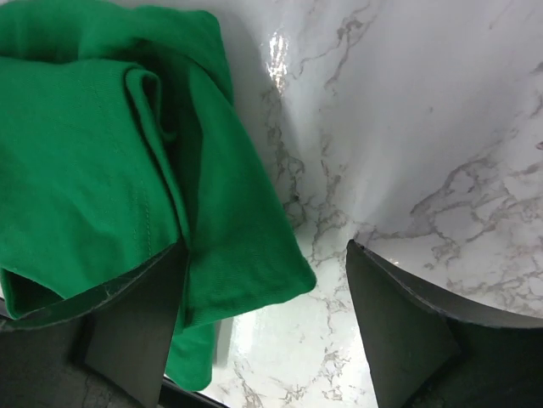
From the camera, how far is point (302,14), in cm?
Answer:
About 12 centimetres.
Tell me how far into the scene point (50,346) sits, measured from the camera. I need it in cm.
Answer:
Roughly 6 centimetres from the viewpoint.
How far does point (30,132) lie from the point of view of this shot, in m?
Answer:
Roughly 0.15 metres from the viewpoint.
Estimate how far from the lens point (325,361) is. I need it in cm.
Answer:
I'd estimate 19 centimetres.
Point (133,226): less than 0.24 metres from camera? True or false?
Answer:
true
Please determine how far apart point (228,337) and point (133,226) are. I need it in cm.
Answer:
The distance is about 10 centimetres.
